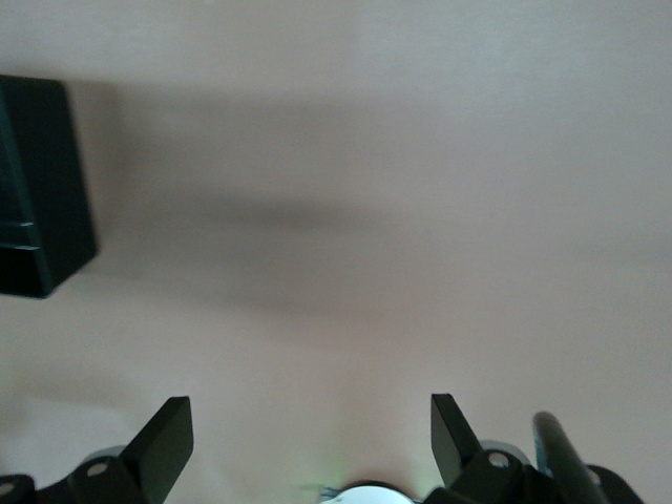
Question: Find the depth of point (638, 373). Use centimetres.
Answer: 51.5 cm

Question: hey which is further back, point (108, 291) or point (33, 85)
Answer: point (108, 291)

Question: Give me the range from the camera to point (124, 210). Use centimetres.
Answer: 51.7 cm

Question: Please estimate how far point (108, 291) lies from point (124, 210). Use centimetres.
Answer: 13.3 cm

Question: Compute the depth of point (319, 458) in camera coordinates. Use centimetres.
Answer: 65.4 cm

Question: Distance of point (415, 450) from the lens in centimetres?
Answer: 62.0 cm

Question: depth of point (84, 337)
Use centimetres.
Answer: 61.5 cm

